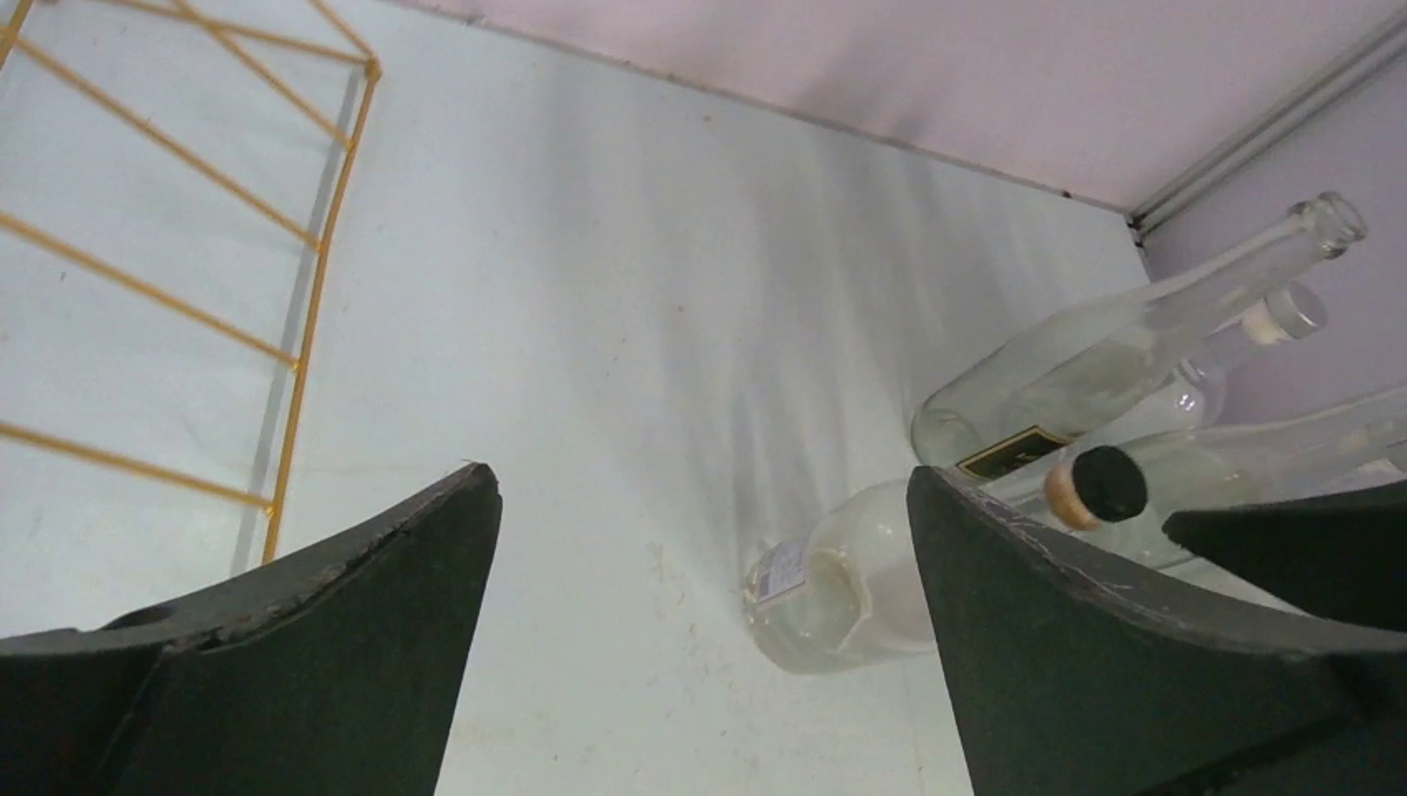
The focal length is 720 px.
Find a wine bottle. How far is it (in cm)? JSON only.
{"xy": [1228, 465], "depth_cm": 40.3}
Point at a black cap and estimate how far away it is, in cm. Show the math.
Position in the image: (1105, 473)
Endpoints: (1092, 448), (1127, 518)
Apparent size = √((1127 - 1092)² + (518 - 448)²) = 78 px
Real size ≈ 2.8 cm
Depth = focal length · real size / apparent size = 720 · 2.8 / 78 = 25.8 cm
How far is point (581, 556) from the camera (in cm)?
43.2
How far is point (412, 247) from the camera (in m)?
0.478
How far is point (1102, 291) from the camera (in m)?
0.763
